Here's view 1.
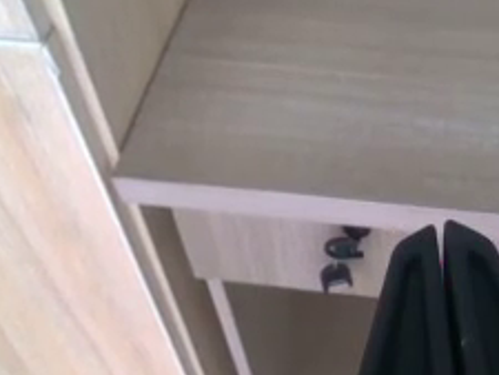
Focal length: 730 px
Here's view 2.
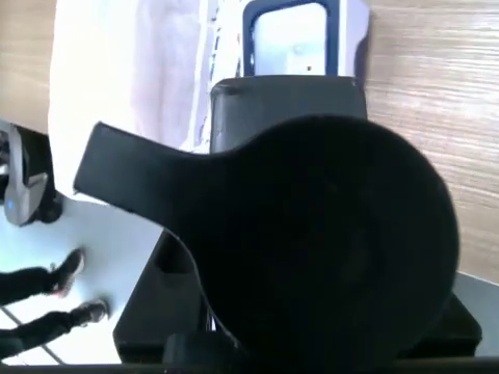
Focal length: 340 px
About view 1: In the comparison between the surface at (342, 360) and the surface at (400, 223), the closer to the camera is the surface at (400, 223).
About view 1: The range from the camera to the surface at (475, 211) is 18.7 inches.
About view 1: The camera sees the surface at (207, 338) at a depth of 30.5 inches.
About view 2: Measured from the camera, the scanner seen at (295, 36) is 10.2 inches away.
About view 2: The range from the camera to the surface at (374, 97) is 11.4 inches.
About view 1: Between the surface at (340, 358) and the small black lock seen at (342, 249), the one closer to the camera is the small black lock seen at (342, 249).
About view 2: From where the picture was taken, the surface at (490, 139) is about 9.8 inches away.
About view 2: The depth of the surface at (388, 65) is 11.1 inches.
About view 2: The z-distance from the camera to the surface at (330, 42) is 9.7 inches.
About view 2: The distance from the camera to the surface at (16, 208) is 69.8 inches.
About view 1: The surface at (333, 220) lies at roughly 20.1 inches from the camera.
